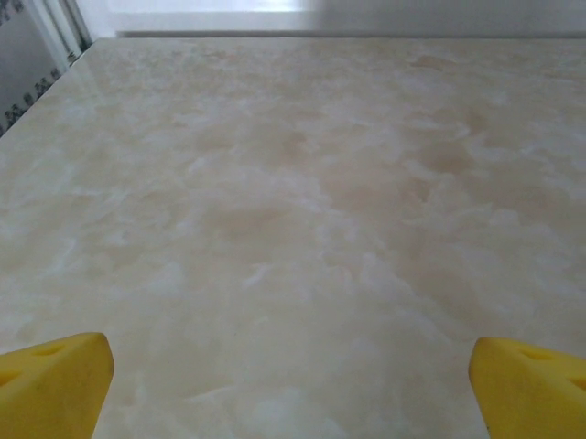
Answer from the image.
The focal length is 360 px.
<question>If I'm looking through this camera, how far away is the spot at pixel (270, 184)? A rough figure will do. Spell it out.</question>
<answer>twenty-four centimetres</answer>
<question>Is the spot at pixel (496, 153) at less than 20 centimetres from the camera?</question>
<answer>no</answer>
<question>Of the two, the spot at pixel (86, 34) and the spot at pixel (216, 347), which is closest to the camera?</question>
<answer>the spot at pixel (216, 347)</answer>
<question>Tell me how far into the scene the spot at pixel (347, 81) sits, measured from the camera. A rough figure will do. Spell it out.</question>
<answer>thirty-three centimetres</answer>
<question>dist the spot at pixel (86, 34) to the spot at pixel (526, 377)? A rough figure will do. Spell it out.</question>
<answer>fifty-five centimetres</answer>
